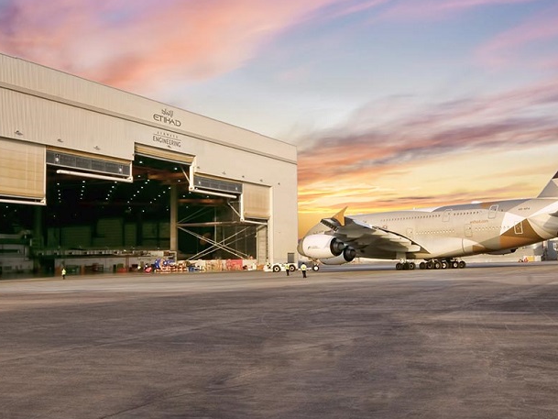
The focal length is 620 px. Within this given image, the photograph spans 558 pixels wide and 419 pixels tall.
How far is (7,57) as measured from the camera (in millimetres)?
41999

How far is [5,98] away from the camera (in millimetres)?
41759

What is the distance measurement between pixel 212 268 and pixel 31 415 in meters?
63.1

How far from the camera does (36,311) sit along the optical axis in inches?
607

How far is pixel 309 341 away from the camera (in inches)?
351

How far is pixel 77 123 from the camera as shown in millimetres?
47117

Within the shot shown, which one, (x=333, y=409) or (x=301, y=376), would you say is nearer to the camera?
(x=333, y=409)

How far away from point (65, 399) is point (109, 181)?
5497 centimetres

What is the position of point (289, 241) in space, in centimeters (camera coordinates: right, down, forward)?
(134, 381, 7417)

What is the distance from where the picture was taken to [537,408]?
4.79m

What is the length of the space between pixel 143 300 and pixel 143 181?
50.7m

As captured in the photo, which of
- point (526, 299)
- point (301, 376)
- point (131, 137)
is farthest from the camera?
point (131, 137)

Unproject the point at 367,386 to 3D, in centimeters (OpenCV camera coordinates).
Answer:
(83, 164, 581)

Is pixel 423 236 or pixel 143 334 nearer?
pixel 143 334

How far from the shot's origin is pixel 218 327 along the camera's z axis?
35.7 ft

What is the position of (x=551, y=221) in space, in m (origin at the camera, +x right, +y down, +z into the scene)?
(15.79, 0.70, 35.30)

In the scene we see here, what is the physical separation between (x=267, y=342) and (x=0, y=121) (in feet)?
124

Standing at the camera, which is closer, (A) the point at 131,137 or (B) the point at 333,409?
(B) the point at 333,409

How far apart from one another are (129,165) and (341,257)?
64.8 ft

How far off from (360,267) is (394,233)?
17.0 m

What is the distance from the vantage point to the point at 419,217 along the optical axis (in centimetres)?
4285

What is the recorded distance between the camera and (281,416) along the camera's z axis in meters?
4.78

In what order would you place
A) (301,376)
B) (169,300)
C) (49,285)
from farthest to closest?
(49,285)
(169,300)
(301,376)
